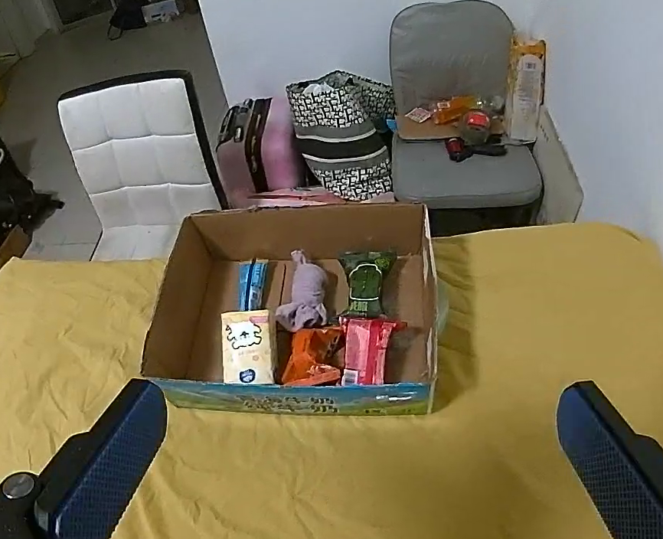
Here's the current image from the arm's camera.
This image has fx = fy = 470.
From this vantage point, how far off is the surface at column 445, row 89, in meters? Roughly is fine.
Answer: 1.25 m.
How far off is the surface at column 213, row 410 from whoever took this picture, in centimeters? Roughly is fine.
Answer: 56 cm.
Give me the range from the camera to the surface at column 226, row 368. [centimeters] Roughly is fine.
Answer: 54 cm.
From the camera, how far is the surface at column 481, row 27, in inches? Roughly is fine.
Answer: 44 in.
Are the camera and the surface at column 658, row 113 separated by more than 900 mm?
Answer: No.
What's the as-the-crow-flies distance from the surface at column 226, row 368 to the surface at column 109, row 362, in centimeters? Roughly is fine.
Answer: 21 cm.
